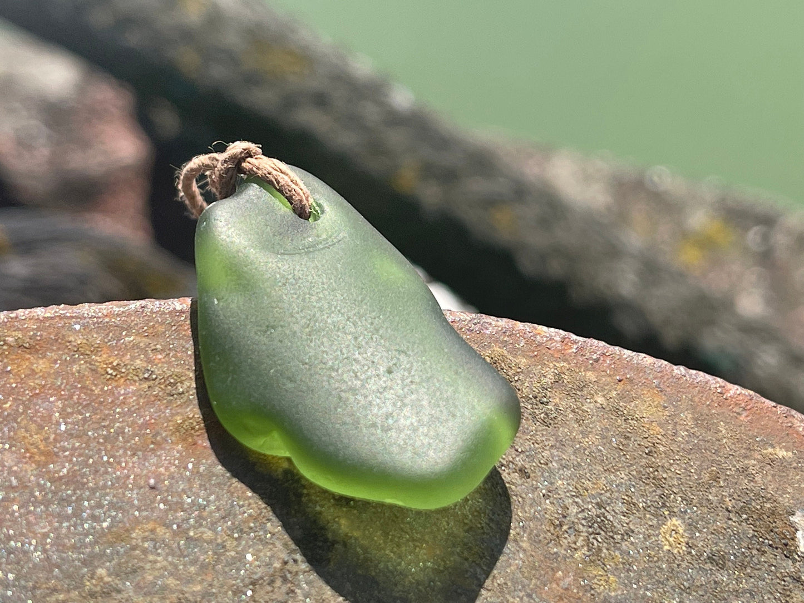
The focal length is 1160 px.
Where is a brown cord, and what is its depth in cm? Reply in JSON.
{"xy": [245, 166], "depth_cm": 11.8}
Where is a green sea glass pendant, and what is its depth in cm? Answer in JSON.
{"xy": [340, 354], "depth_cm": 10.6}
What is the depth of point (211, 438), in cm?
11.3
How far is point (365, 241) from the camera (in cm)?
11.5
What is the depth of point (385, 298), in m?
0.110
